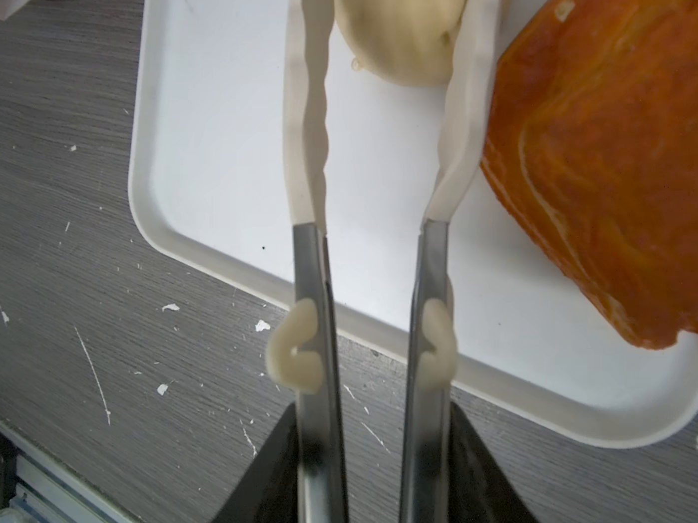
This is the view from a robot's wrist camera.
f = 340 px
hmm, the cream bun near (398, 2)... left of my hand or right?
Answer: Right.
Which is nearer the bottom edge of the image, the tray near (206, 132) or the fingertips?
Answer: The fingertips.
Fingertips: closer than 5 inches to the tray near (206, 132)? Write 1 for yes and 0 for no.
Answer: 0
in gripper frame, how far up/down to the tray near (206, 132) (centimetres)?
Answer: Up: 4.4 centimetres.
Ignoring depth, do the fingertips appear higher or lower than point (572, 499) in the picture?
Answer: Higher.
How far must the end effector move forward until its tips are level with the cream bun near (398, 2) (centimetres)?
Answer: Approx. 7.6 centimetres.
